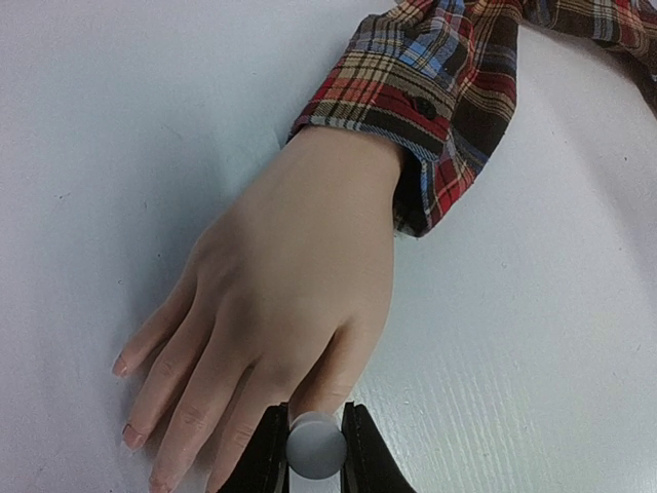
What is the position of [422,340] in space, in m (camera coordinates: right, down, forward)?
(0.050, 0.049, 0.159)

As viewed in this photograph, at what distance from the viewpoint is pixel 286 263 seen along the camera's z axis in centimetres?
12.9

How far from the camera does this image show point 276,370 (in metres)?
0.122

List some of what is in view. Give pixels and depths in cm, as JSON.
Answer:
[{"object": "white table", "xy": [534, 339], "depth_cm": 16.4}, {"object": "plaid sleeve", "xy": [441, 92], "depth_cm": 15.0}, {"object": "nails", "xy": [131, 438], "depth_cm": 12.2}, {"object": "round grey cap", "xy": [315, 442], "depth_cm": 7.1}]

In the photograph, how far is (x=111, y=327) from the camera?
5.75 inches

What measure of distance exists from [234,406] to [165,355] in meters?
0.035

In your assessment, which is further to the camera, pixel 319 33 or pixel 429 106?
pixel 319 33

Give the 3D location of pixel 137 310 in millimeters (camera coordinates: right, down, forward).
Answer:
(-87, 34, 150)

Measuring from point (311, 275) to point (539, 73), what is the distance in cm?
27.2

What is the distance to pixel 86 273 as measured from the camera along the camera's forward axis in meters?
0.153

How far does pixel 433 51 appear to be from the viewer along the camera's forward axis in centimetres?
15.9

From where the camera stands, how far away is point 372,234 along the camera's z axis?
0.462 feet

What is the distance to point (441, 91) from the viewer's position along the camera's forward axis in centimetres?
15.0

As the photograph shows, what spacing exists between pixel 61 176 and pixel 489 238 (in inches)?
9.99

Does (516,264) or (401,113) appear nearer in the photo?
(401,113)

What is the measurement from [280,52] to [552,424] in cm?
28.6

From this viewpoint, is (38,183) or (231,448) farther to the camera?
(38,183)

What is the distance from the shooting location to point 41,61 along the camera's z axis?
19.9cm
